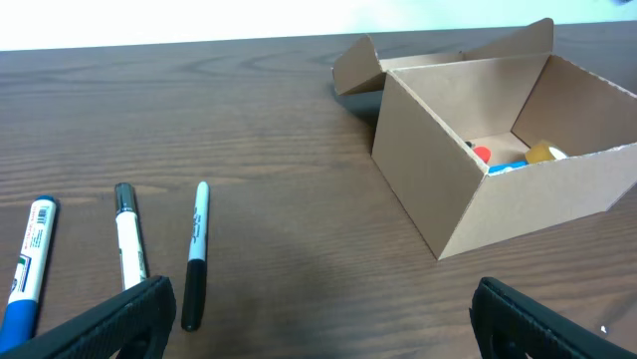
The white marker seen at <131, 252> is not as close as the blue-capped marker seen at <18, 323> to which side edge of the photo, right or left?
Left
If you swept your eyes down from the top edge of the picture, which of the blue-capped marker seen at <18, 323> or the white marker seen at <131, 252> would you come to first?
The white marker
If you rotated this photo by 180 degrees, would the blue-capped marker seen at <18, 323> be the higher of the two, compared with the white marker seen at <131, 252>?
Yes
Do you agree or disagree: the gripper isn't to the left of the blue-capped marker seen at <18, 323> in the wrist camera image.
Agree
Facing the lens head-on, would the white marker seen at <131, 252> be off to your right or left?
Right
